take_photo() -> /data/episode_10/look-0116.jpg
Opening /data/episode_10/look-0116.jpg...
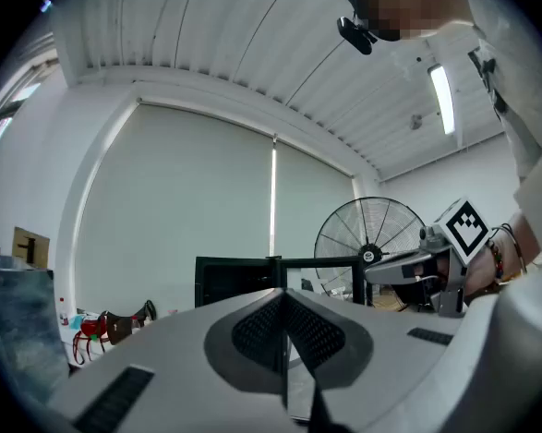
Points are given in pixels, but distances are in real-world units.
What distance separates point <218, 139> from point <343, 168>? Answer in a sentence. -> I'd say 2.08 meters.
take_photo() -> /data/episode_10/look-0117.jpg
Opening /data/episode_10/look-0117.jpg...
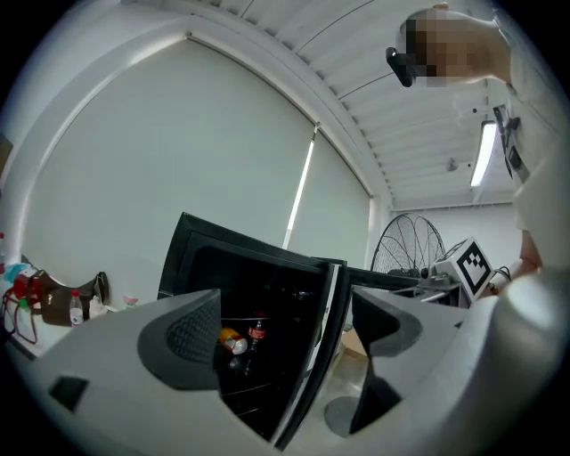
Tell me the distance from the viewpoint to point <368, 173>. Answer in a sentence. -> It's about 1.97 meters away.
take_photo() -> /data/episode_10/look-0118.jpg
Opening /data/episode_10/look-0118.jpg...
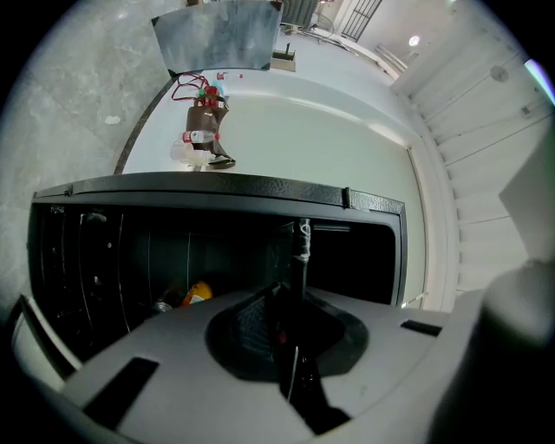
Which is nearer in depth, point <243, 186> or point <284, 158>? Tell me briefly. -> Point <243, 186>, by the look of it.
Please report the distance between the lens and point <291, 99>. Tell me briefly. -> Looks like 0.90 meters.
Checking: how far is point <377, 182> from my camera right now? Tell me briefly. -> Around 0.93 meters.
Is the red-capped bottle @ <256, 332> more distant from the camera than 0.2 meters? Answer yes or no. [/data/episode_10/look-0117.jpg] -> yes
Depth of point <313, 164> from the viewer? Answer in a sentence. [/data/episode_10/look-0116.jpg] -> It's 2.00 meters away.
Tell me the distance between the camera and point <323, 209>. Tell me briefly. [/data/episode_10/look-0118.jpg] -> 0.12 meters from the camera.
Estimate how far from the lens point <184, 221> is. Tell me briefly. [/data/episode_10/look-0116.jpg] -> Somewhere near 1.06 meters.
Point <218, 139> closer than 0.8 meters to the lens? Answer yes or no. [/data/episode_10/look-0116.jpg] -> no
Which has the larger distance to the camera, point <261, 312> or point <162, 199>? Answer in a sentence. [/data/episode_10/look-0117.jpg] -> Point <162, 199> is deeper.
